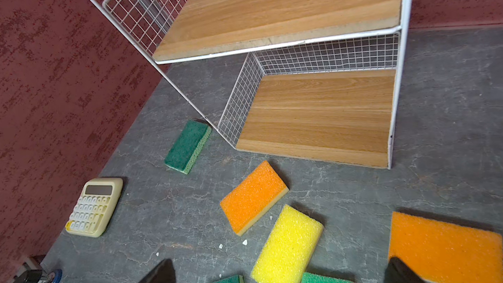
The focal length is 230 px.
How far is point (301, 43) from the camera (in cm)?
21.5
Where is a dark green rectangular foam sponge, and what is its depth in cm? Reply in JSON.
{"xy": [182, 156], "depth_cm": 52.7}
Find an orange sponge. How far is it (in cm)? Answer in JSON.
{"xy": [453, 255], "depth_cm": 27.8}
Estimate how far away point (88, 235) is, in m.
0.526
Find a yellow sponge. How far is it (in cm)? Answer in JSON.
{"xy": [290, 245], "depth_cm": 35.0}
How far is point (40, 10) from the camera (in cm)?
54.7
